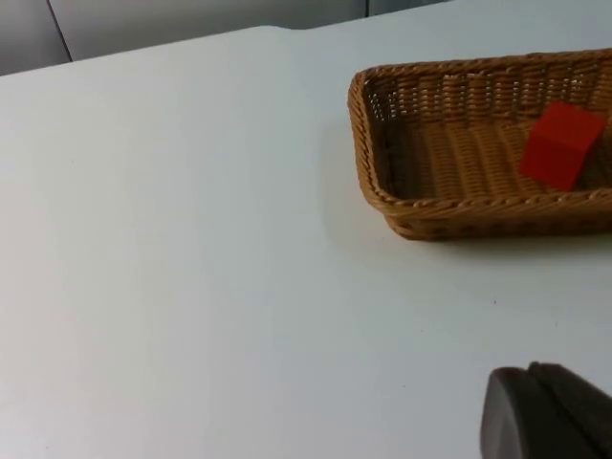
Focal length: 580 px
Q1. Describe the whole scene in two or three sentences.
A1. A brown woven basket sits on a plain white surface at the upper right, partly cut off by the edge of the photo, with a red block inside it. The rest of the white surface is mostly empty, with a dark grey background beyond it. A dark gripper part shows at the bottom right corner.

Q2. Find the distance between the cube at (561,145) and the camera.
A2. ~51.2 centimeters

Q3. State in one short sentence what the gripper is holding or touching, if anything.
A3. The visible part of the gripper isn't holding or touching anything that can be seen.

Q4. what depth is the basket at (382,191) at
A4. ~47.5 centimeters

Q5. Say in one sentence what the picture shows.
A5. The picture shows a red block in a brown woven basket on a white surface, with part of a dark gripper in the bottom right corner.

